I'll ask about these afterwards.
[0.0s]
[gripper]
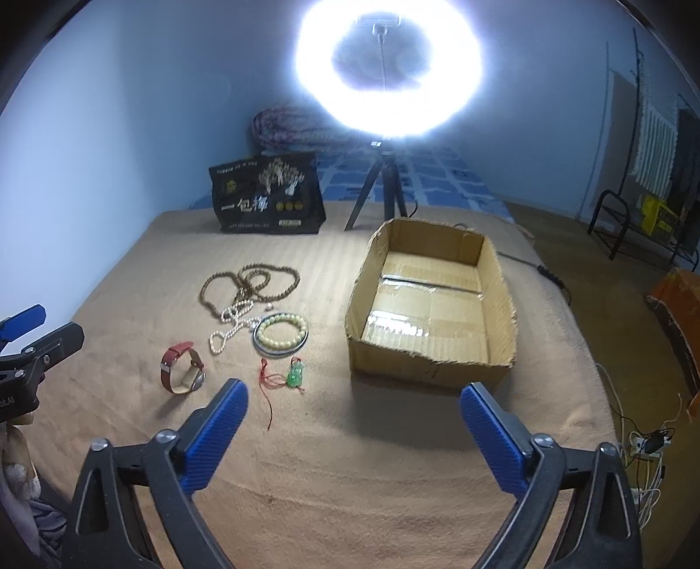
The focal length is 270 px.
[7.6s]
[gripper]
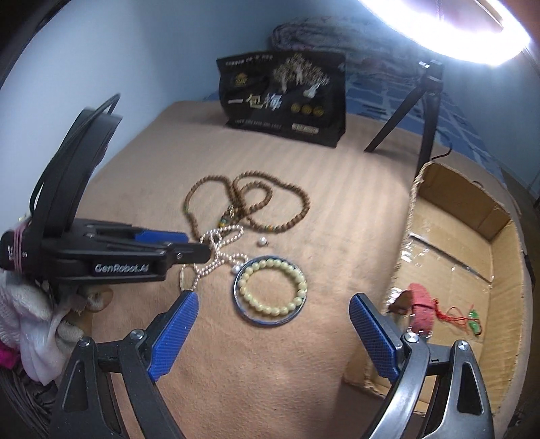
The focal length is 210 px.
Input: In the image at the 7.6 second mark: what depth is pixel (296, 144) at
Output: About 324 mm.
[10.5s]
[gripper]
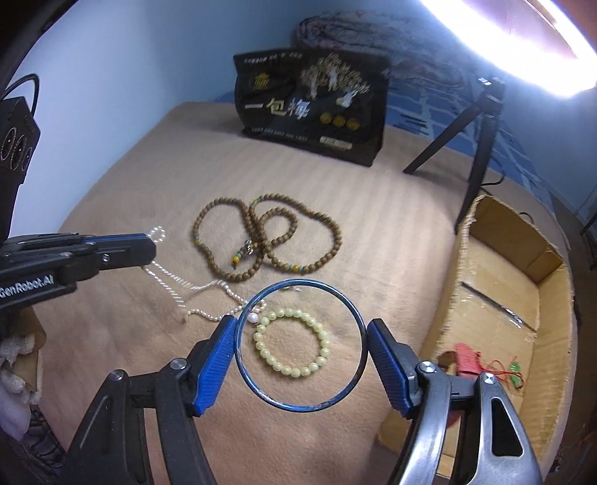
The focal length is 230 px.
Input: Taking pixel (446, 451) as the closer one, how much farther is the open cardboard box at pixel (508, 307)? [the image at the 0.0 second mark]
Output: About 54 mm.
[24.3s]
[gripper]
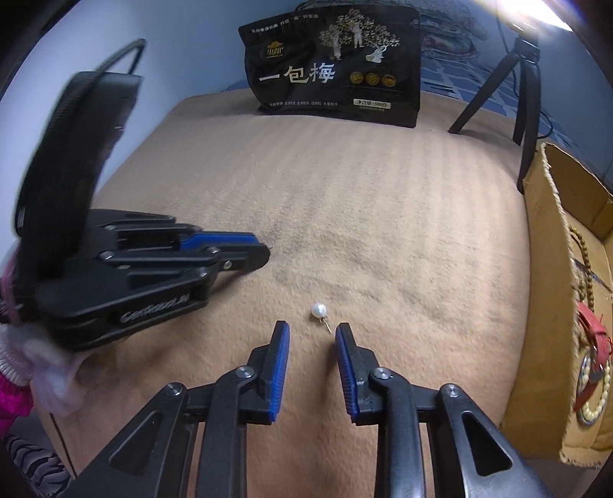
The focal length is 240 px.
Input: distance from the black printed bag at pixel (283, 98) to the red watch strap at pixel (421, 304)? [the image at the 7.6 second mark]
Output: About 345 mm.
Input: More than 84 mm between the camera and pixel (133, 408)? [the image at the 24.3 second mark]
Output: Yes.
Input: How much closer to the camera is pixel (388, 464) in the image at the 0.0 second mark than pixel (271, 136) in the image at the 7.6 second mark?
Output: 132 mm.
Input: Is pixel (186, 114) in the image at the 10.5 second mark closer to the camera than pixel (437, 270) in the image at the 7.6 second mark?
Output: No.
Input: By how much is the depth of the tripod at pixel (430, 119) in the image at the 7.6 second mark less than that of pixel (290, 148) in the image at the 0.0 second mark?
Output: 862 mm.
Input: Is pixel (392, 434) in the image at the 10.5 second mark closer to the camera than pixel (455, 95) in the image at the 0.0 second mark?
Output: Yes.
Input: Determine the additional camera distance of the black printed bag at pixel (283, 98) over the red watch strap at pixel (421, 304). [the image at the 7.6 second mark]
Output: About 190 mm.
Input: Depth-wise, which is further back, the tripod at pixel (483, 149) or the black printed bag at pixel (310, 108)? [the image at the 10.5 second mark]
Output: The black printed bag.
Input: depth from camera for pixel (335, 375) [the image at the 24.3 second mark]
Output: About 121 mm.
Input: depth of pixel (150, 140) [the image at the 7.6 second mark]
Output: About 406 mm.
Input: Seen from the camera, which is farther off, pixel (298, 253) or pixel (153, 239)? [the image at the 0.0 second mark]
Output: Pixel (153, 239).
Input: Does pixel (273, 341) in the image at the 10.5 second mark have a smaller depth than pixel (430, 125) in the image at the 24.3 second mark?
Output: Yes.
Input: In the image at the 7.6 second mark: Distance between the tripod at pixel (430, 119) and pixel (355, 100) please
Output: About 385 mm.
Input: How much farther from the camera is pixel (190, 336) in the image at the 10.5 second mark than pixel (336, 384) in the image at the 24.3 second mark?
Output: 65 mm.
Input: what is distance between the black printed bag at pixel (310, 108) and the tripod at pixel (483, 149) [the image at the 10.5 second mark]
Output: About 236 mm.
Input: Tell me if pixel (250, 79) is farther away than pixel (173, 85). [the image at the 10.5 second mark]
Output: No.
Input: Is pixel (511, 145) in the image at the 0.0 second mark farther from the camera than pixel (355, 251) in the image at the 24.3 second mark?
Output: Yes.
